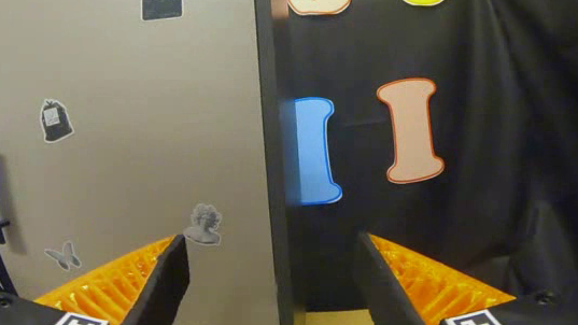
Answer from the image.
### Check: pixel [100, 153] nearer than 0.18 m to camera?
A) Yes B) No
B) No

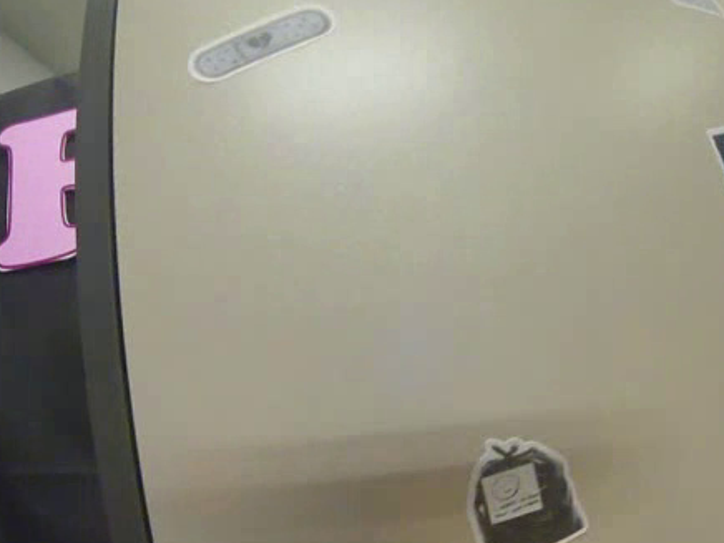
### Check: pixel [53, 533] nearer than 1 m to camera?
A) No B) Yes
B) Yes

